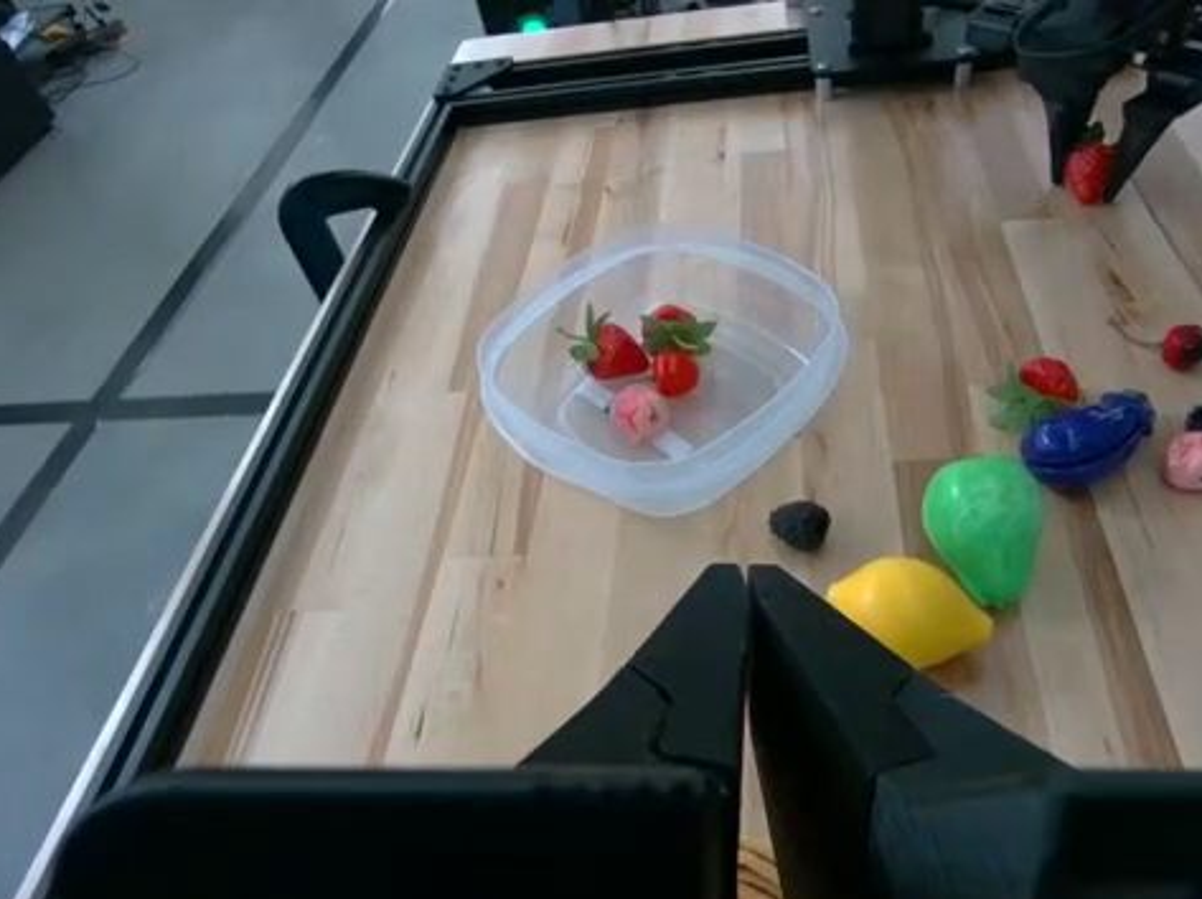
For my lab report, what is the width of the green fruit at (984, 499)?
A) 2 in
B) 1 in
A
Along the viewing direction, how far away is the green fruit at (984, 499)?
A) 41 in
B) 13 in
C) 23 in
B
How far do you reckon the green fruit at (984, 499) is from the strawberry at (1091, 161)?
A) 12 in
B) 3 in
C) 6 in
A
